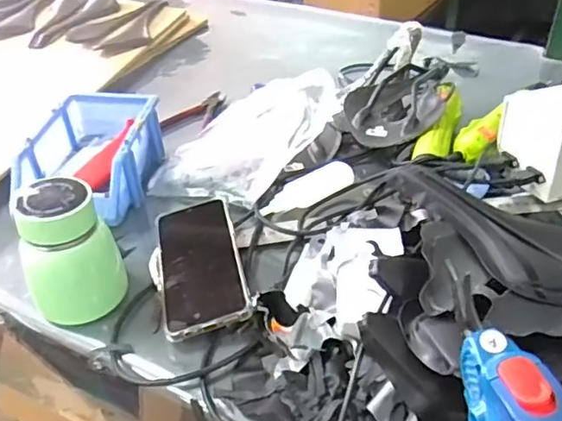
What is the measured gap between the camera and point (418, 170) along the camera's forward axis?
0.601 meters

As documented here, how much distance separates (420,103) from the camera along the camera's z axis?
72.7 cm

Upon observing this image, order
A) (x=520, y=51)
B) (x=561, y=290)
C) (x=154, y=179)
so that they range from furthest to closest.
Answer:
(x=520, y=51)
(x=154, y=179)
(x=561, y=290)

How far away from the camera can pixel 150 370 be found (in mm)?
512

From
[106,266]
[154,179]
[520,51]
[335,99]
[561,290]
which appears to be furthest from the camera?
[520,51]

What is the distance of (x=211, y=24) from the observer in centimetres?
108.4

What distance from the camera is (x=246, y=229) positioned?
2.060 ft

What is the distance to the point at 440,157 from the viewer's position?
0.651 m

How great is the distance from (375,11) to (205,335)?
1616 millimetres

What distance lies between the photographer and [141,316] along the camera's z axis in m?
0.544

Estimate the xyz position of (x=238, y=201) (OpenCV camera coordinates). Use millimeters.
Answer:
(-46, -10, 638)

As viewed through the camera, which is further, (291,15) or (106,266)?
(291,15)

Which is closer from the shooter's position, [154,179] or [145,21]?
[154,179]

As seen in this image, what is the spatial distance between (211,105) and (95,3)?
1.448ft

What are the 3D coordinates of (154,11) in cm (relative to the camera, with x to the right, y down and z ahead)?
(-22.8, -35.7, 104.4)

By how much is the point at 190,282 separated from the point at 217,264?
31mm

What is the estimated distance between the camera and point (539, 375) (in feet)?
0.703

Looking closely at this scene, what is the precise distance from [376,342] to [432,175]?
21.8 cm

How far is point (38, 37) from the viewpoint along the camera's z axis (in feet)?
3.194

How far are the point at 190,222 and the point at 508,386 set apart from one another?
0.436m

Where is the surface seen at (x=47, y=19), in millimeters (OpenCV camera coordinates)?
(-416, -341, 1041)

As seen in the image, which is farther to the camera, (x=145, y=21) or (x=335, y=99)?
(x=145, y=21)

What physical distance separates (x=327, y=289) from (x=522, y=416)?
328 mm
